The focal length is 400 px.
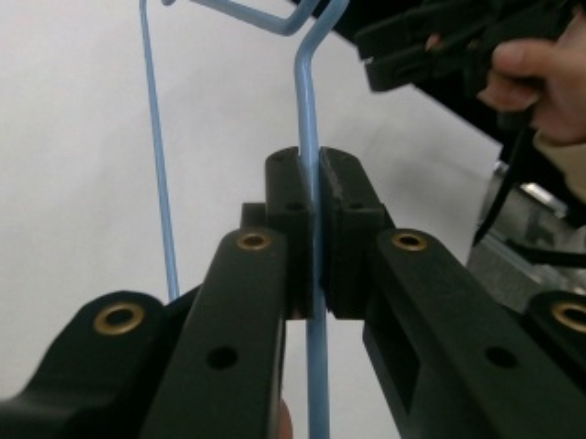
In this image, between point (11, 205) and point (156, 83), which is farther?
point (156, 83)

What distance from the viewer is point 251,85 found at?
15.11 inches

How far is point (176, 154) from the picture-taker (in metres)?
0.311

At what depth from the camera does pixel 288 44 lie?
1.444ft

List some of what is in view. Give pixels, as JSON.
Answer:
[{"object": "blue wire", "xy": [306, 183]}]

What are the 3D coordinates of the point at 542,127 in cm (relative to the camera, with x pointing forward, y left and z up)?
(30.9, -19.3, 7.2)

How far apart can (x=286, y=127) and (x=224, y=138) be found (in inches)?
2.55

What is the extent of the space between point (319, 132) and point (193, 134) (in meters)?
0.122

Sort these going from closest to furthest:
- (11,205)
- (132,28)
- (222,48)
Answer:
1. (11,205)
2. (132,28)
3. (222,48)

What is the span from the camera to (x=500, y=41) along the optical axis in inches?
9.74

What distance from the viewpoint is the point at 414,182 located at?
396 mm

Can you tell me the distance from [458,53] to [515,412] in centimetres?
26.1

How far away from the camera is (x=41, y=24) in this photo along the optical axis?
33.0 cm

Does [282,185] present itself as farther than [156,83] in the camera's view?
No

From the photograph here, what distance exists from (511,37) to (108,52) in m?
0.313

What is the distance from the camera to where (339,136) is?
390 mm

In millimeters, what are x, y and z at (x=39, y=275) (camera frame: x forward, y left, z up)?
(231, 150, -33)

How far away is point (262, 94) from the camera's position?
0.383 metres
